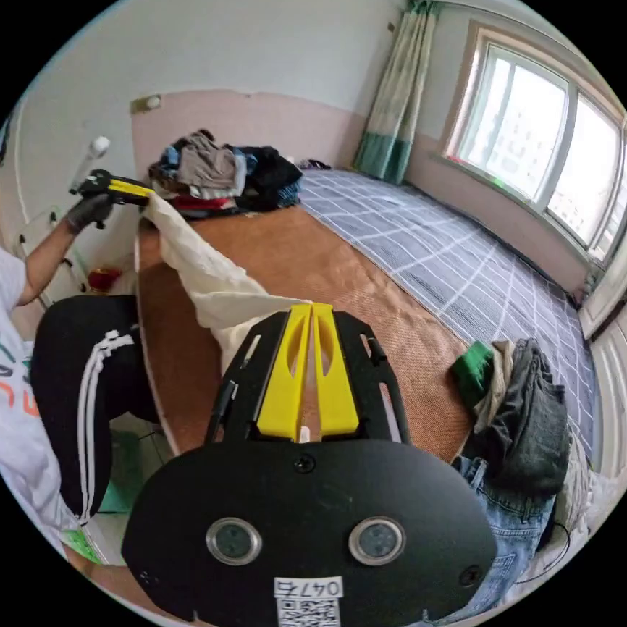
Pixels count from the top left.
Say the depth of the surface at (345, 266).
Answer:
about 693 mm
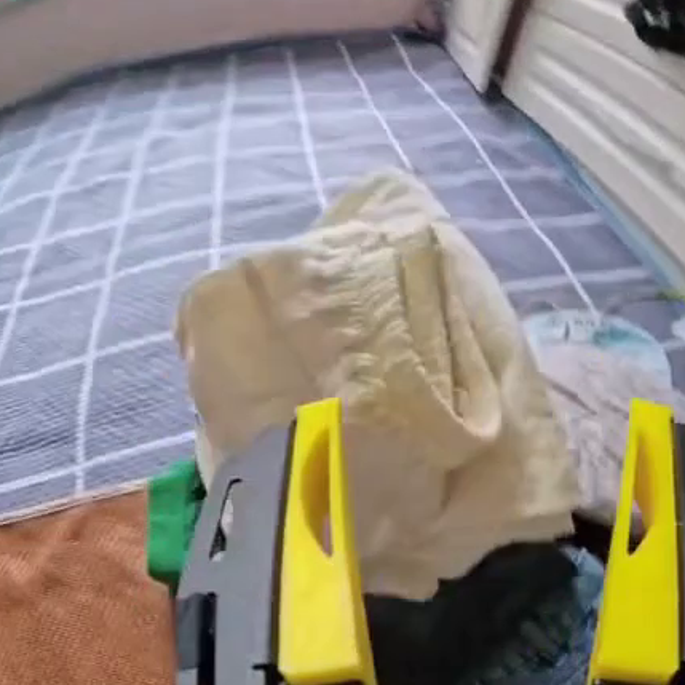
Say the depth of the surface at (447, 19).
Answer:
about 1477 mm
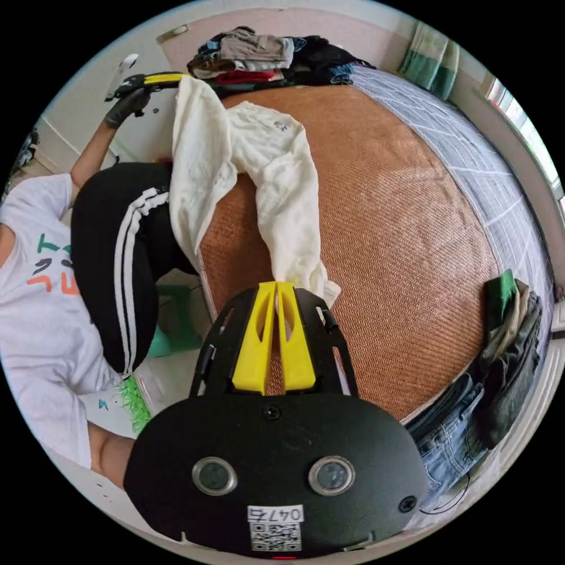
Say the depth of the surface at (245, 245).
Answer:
about 277 mm
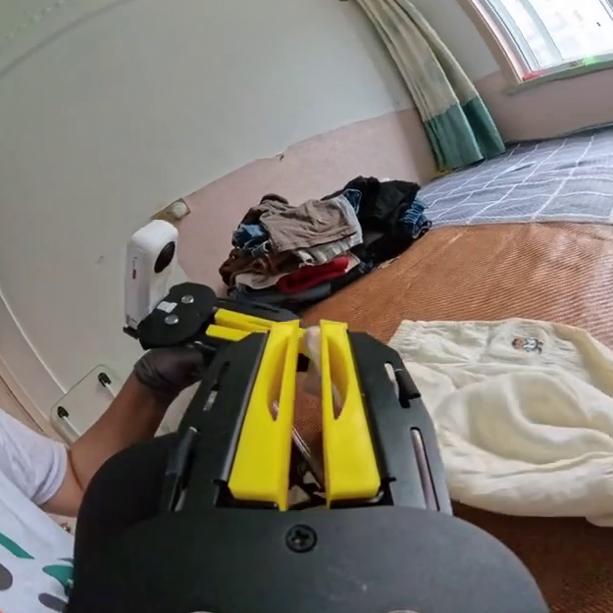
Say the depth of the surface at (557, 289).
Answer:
about 337 mm
